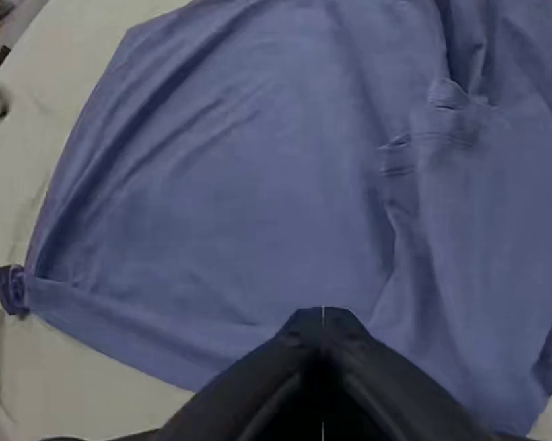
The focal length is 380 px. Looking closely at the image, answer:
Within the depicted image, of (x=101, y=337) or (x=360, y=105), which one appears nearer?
(x=360, y=105)

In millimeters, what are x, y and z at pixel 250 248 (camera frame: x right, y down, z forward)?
(-19, 21, 287)

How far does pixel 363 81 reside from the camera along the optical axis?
28.6 centimetres

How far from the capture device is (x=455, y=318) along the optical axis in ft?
0.638

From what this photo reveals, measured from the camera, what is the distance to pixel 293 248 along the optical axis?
0.270 metres

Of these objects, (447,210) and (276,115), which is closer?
(447,210)

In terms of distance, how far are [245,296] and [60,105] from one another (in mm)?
515

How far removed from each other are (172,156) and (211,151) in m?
0.046

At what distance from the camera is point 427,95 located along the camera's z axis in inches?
9.60

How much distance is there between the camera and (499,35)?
0.778 feet

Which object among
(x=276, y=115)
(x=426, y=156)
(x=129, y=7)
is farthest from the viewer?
(x=129, y=7)

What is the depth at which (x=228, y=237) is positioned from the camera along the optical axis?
0.299m

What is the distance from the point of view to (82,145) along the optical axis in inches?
17.64

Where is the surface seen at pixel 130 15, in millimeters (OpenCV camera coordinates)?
(-277, -360, 603)

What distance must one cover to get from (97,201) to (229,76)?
7.71 inches

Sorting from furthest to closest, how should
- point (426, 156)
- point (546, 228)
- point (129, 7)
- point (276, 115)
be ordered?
point (129, 7)
point (276, 115)
point (426, 156)
point (546, 228)

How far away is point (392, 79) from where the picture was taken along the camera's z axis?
0.885ft

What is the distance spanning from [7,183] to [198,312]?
0.503 m

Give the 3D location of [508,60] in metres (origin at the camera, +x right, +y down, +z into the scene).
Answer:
(0.171, -0.114, 0.229)

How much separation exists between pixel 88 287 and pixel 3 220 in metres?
0.301

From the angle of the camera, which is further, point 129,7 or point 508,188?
point 129,7

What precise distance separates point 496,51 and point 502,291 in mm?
179

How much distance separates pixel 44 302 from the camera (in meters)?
0.378
